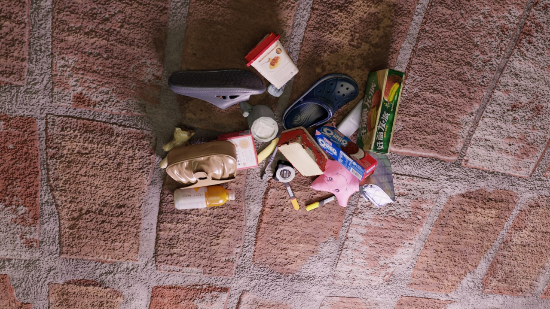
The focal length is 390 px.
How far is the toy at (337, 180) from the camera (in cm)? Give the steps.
Edges: (325, 167), (359, 190)
True span ≈ 13.4 cm
Apparent span = √((359 − 325)² + (190 − 167)²) = 41 px
Distance from the camera = focal length × true span / apparent span = 390 × 13.4 / 41 = 127.5 cm
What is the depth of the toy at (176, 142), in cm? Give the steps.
Edges: (187, 128), (161, 168)
True span ≈ 14.3 cm
Apparent span = √((187 − 161)² + (168 − 128)²) = 48 px
Distance from the camera = focal length × true span / apparent span = 390 × 14.3 / 48 = 116.2 cm
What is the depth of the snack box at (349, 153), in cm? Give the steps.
Edges: (316, 128), (371, 174)
True span ≈ 21.4 cm
Apparent span = √((371 − 316)² + (174 − 128)²) = 72 px
Distance from the camera = focal length × true span / apparent span = 390 × 21.4 / 72 = 115.9 cm
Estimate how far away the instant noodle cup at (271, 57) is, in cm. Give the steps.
Edges: (257, 44), (291, 79)
True span ≈ 13.2 cm
Apparent span = √((291 − 257)² + (79 − 44)²) = 49 px
Distance from the camera = focal length × true span / apparent span = 390 × 13.2 / 49 = 105.1 cm
